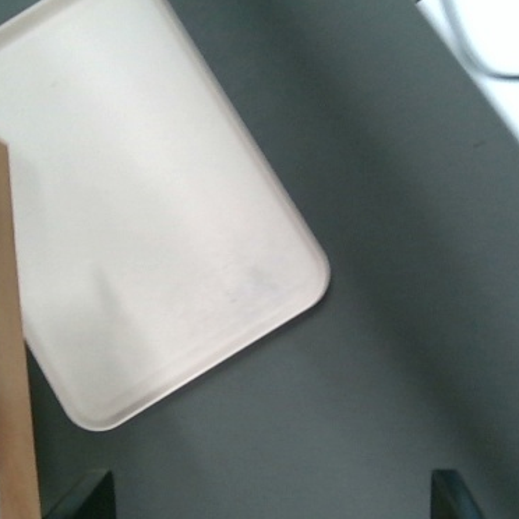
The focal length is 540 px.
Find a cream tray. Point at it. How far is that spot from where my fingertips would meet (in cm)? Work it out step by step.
Where the fingertips would meet: pixel (266, 481), depth ≈ 15.5 cm
Cream tray: pixel (136, 212), depth ≈ 49.3 cm
Ahead = object depth − fingertip depth = 49.3 − 15.5 = 33.8 cm
Right of the fingertips ≈ -14.1 cm
Down from the fingertips ≈ -13.0 cm
Distance = √(ahead² + right² + down²) = √(33.8² + (-14.1)² + (-13.0)²) = 38.9 cm
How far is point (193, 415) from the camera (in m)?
0.477
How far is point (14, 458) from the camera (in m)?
0.307
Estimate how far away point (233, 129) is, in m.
0.493
